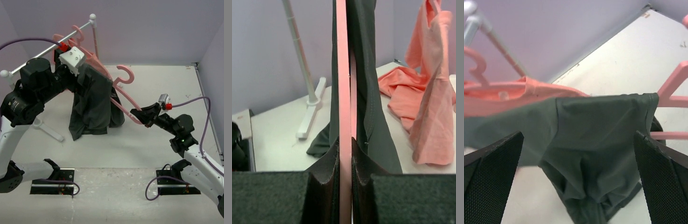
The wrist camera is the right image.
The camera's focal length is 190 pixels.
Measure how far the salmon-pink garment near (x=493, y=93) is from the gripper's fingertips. 356 mm
